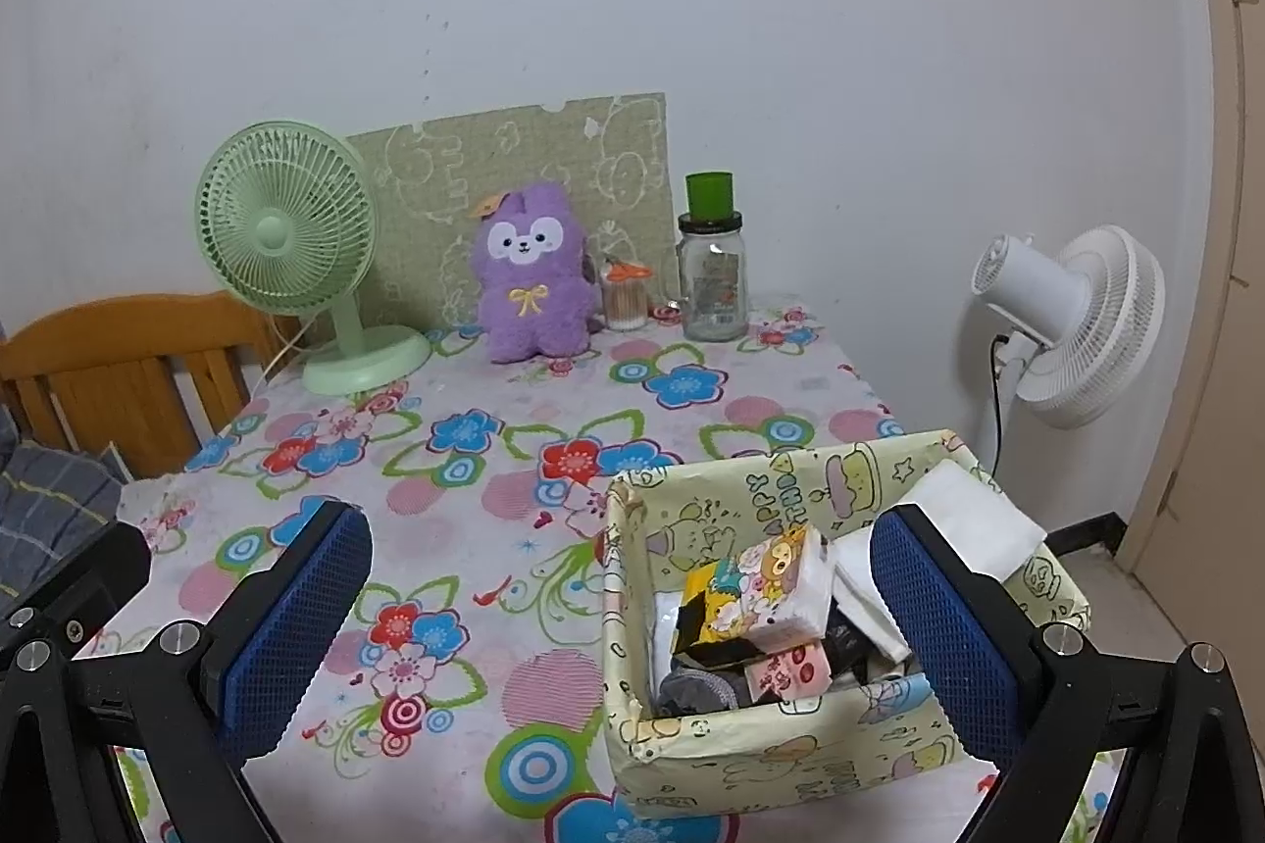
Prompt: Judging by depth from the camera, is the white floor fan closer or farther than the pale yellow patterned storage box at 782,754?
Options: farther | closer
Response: farther

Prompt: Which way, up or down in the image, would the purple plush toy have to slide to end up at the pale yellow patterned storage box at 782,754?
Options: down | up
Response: down

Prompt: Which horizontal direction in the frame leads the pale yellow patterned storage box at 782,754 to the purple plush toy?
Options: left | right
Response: left

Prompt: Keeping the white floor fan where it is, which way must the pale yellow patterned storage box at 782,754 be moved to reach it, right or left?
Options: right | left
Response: right

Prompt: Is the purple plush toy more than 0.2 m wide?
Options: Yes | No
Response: No

